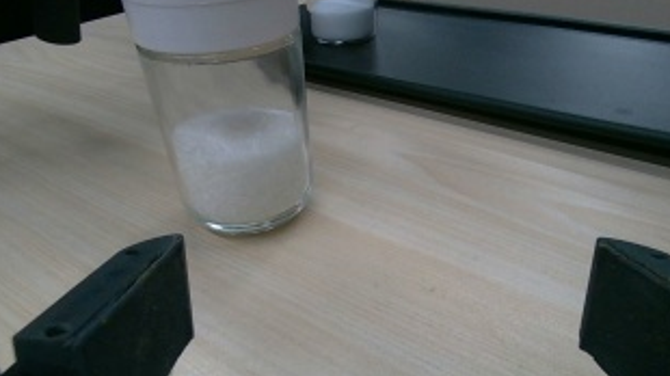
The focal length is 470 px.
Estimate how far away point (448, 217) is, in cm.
21.4
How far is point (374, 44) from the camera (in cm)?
38.7
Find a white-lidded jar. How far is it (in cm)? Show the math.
Pixel: (228, 117)
Opposite edges: (153, 103), (306, 88)
Apparent size = √((306 − 153)² + (103 − 88)²) = 154 px
Actual size ≈ 5.6 cm
Distance from the camera = focal length × actual size / apparent size = 470 × 5.6 / 154 = 17.1 cm
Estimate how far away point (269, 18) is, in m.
0.151
